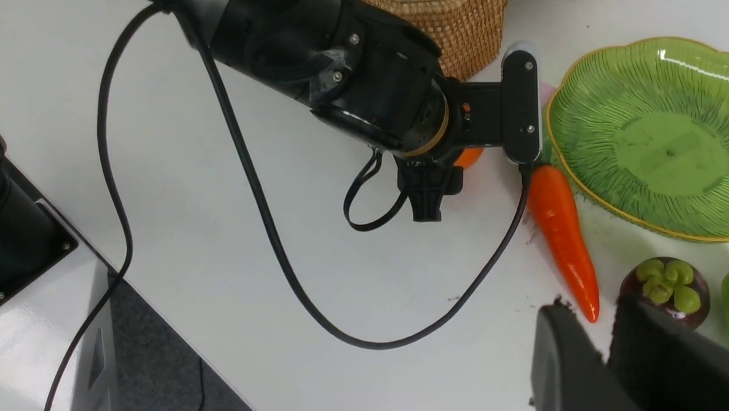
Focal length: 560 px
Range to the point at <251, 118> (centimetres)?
64.3 cm
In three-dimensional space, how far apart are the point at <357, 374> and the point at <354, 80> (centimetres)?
26.6 cm
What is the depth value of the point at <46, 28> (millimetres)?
783 mm
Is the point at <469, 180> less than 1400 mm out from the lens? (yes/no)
Yes
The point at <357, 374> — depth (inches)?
18.2 in
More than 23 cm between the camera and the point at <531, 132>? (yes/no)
Yes
